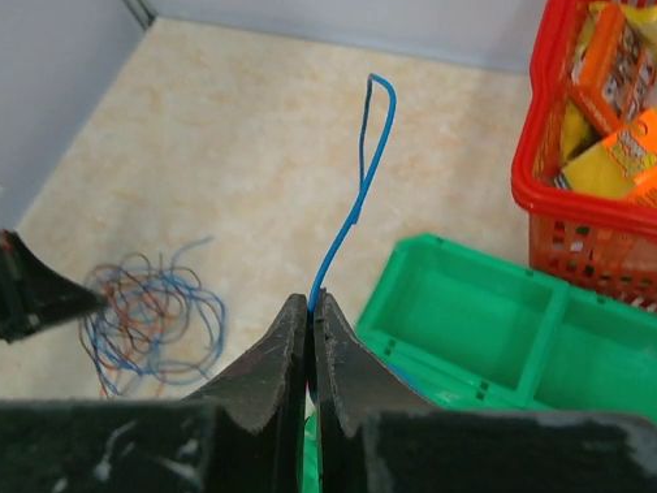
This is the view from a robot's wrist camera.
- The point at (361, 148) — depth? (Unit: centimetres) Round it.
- About 62 centimetres
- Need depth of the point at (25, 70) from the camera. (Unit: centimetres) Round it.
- About 75 centimetres
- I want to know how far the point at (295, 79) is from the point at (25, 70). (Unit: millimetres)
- About 408 millimetres
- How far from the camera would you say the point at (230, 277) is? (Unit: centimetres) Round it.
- About 64 centimetres
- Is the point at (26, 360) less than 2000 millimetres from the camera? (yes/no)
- Yes
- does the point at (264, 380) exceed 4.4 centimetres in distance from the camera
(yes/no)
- Yes
